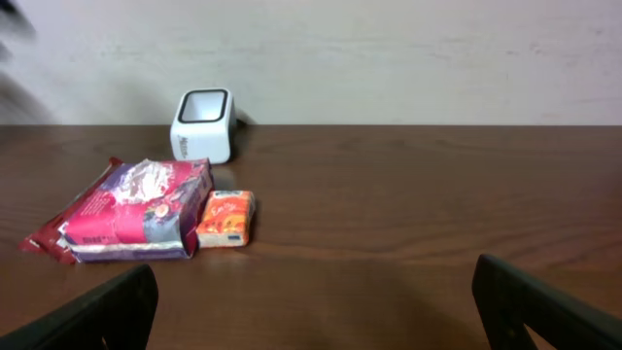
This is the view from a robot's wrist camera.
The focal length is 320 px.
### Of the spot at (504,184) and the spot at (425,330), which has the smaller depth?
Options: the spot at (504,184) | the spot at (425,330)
the spot at (425,330)

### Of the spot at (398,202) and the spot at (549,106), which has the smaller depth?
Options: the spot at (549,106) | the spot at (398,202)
the spot at (398,202)

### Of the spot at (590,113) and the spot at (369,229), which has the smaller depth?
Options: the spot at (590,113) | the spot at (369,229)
the spot at (369,229)

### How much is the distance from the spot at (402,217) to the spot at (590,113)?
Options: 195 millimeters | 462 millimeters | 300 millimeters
462 millimeters

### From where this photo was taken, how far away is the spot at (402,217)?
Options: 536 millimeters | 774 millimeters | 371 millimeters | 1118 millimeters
371 millimeters

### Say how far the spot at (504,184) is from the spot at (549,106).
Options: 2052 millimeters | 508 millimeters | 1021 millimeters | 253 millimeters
253 millimeters

